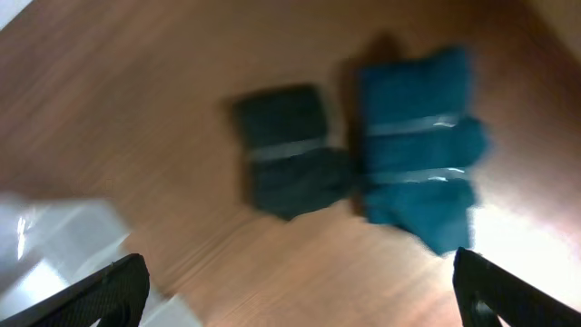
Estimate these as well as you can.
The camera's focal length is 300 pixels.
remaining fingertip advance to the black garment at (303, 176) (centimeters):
24.2
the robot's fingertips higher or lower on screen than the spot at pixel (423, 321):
higher
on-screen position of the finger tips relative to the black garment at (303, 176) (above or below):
below
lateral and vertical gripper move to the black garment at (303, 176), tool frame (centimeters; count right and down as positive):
(1.7, 9.1)
